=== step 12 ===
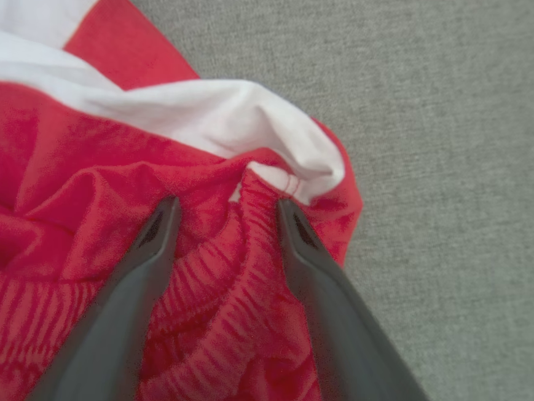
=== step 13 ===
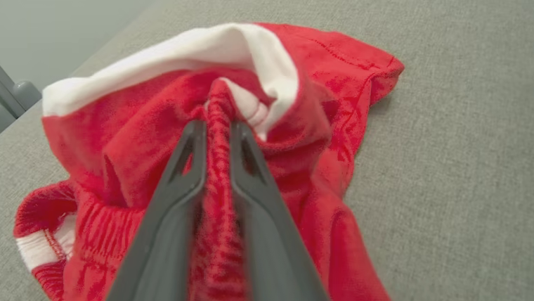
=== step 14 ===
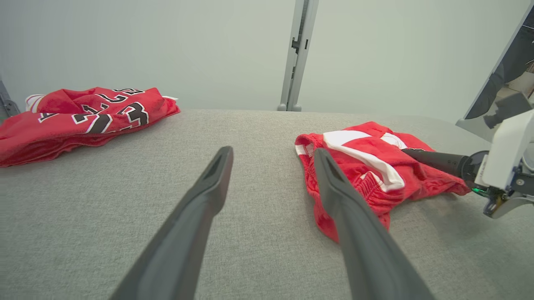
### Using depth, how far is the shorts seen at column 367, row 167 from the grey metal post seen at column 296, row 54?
698 millimetres

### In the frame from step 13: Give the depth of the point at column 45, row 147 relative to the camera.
263 millimetres

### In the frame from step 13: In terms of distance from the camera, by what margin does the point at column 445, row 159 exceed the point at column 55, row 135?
97 millimetres

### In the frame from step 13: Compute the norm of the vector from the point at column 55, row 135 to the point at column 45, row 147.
188 millimetres

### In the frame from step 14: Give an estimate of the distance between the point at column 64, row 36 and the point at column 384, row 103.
1289 millimetres

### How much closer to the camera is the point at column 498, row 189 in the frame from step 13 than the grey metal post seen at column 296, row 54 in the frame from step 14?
610 millimetres

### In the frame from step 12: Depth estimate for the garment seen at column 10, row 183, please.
92 millimetres

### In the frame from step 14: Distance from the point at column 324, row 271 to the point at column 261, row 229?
72 millimetres

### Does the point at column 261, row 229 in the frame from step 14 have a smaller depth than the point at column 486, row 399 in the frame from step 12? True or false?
False

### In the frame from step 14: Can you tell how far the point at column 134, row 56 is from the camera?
687 millimetres

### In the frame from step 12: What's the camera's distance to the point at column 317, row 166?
96 millimetres

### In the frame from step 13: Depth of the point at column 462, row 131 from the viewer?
220 millimetres

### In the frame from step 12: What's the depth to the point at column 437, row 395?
114 millimetres

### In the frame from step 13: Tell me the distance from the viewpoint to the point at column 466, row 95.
238 millimetres

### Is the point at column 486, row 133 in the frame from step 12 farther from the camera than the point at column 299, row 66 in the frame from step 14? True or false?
False

